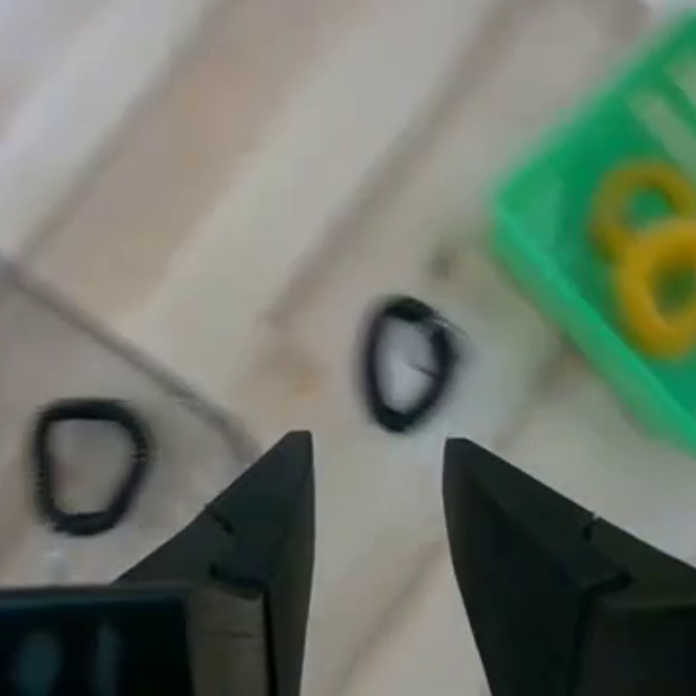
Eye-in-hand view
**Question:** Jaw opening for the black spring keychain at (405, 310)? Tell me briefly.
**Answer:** Approximately 4.2 centimetres.

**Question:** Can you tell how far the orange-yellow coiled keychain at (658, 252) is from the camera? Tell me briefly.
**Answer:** Roughly 26.4 centimetres.

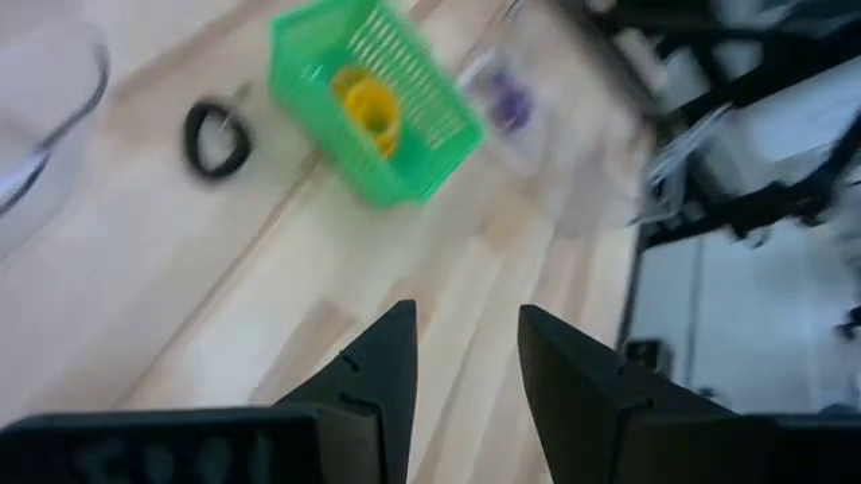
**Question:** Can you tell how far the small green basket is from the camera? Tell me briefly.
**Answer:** Roughly 36.4 centimetres.

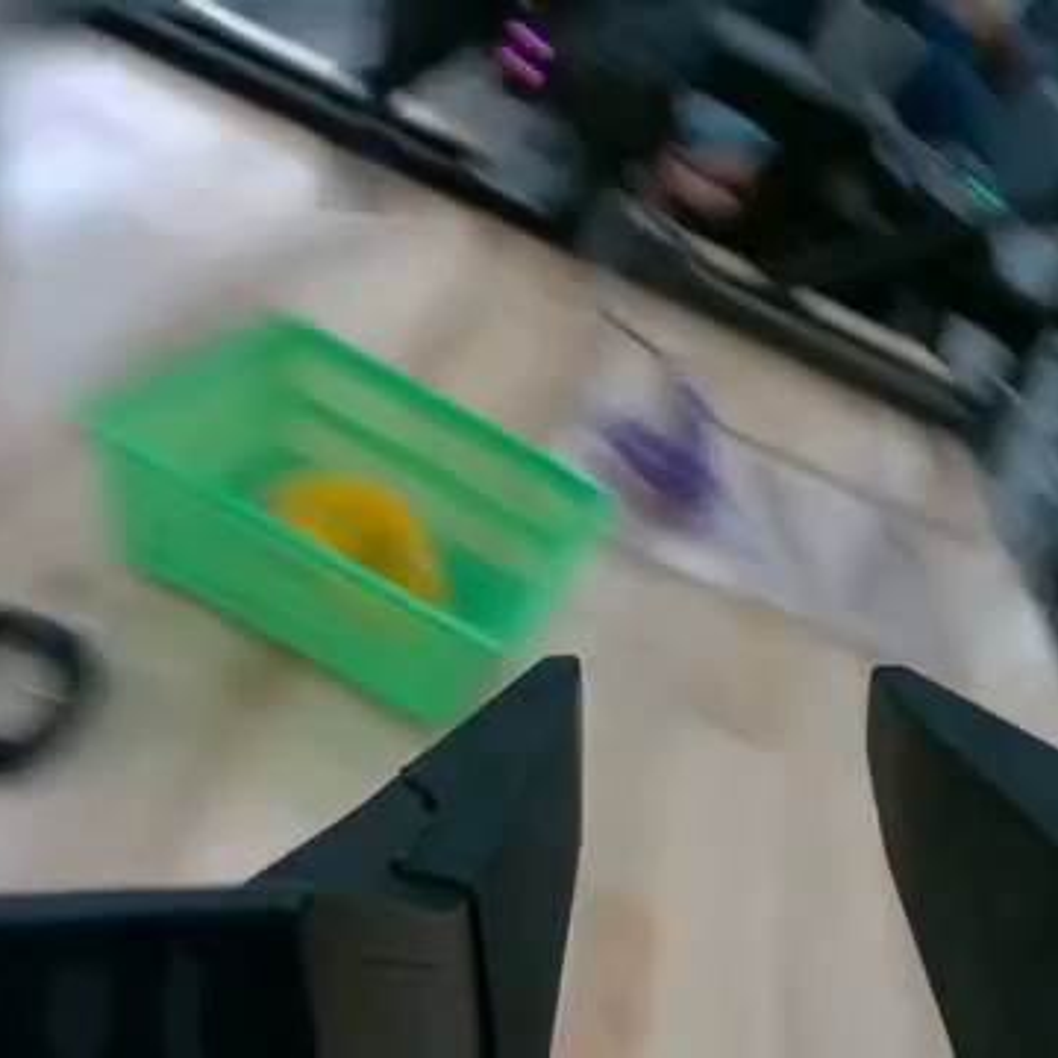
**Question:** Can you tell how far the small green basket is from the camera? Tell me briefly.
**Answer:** Roughly 39.1 centimetres.

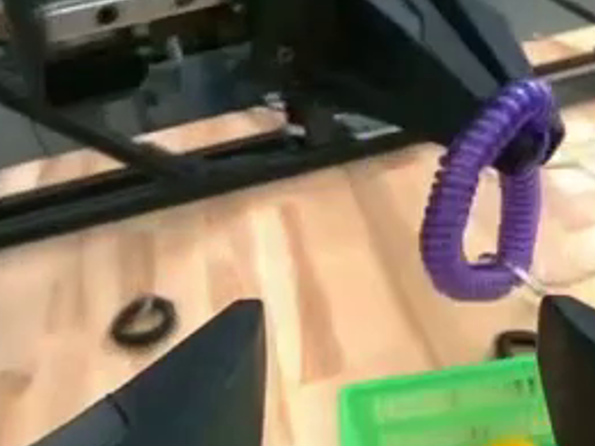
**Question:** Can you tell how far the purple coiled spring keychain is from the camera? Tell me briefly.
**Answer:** Roughly 16.6 centimetres.

